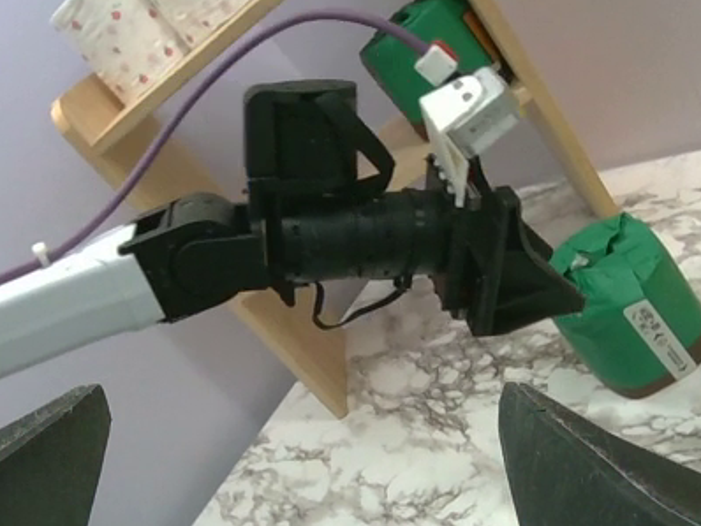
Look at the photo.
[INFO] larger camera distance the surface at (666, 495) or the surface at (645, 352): the surface at (645, 352)
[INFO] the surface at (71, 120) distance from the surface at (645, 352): 562 mm
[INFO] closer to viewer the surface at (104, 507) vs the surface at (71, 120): the surface at (71, 120)
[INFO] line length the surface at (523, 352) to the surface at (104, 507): 552 mm
